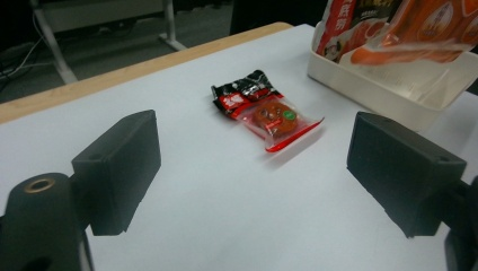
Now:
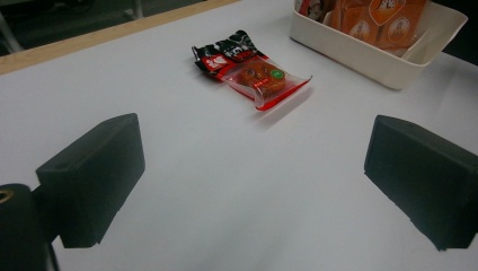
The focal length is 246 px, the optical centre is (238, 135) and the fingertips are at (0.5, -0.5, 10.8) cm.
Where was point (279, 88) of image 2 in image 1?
[290, 129]
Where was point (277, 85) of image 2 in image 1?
[289, 126]
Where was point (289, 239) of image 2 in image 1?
out of view
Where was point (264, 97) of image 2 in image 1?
[275, 138]
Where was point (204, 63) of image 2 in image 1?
[221, 102]
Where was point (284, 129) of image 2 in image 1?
[292, 170]
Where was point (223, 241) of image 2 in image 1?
out of view
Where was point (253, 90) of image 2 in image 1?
[264, 131]
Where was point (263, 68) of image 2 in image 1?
[276, 108]
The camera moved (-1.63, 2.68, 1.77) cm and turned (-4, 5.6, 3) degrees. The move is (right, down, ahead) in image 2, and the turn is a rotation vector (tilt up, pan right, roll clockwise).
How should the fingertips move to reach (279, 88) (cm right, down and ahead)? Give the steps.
Match in image 1: (290, 129)
Lens distortion: small
With the camera's turn undone = (290, 129) rotated by (4, -5.6, -3) degrees = (265, 110)
Parallax in y = 110 − 88 = 22 px
Pixels from centre = 110 − 135 = -25 px
Depth = (focal length × move down − pixels from centre × move ahead) / parallax = (246 × 2.68 − (-25) × 1.77) / 22 = (659.28 − (-44.25)) / 22 = 703.53 / 22 = 32.0 cm
Right of the camera ≈ 5.2 cm
Down from the camera ≈ -6.2 cm
From the fingertips = (right, down, depth) − fingertips = (5.2, -6.2, 32.0) − (0.5, -0.5, 10.8) = (4.7, -5.7, 21.2) cm
Between the fingers? no
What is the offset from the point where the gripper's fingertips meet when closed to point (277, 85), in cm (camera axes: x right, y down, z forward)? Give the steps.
Match in image 1: (289, 126)
Lens distortion: small
With the camera's turn undone = (289, 126) rotated by (4, -5.6, -3) degrees = (264, 107)
Parallax in y = 107 − 85 = 22 px
Pixels from centre = 107 − 135 = -28 px
Depth = (focal length × move down − pixels from centre × move ahead) / parallax = (246 × 2.68 − (-28) × 1.77) / 22 = (659.28 − (-49.56)) / 22 = 708.84 / 22 = 32.2 cm
Right of the camera = (x − centre x) × depth / focal length = (277 − 238) × 32.2 / 246 = 5.1 cm
Down from the camera = (y − centre y) × depth / focal length = (85 − 135) × 32.2 / 246 = -6.5 cm
From the fingertips = (right, down, depth) − fingertips = (5.1, -6.5, 32.2) − (0.5, -0.5, 10.8) = (4.6, -6.0, 21.4) cm
Between the fingers? no
